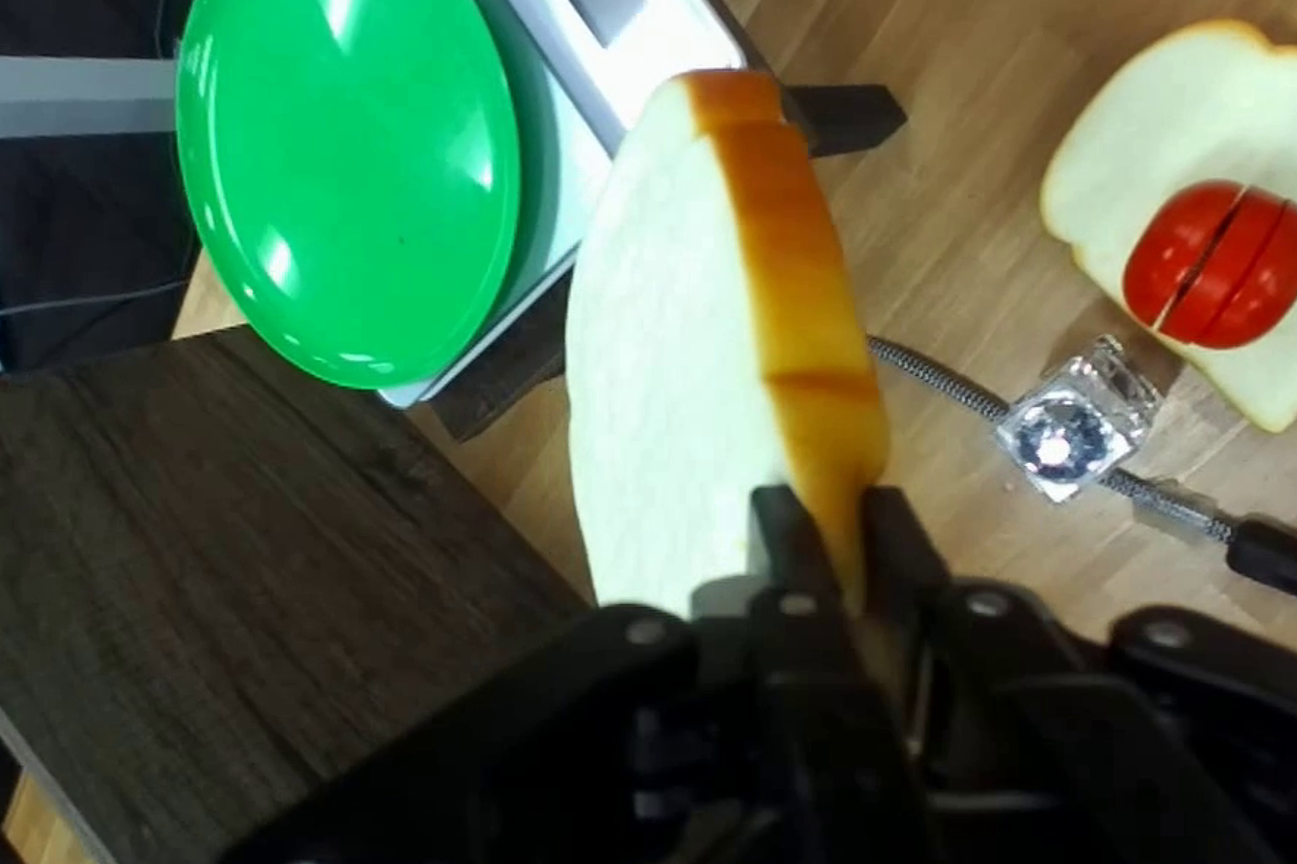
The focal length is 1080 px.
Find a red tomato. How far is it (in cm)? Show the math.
Position in the image: (1221, 265)
Edges: (1178, 340), (1262, 192)
Size in pixels = √((1262 - 1178)² + (340 - 192)²) = 170 px
True size ≈ 5.5 cm
Depth = focal length · true size / size in pixels = 1080 · 5.5 / 170 = 34.9 cm
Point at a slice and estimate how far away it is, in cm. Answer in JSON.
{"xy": [719, 363], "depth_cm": 18.4}
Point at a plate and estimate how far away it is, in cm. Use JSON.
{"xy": [345, 132], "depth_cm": 39.7}
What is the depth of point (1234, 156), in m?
0.38
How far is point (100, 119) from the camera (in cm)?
124.1
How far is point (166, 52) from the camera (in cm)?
189.6
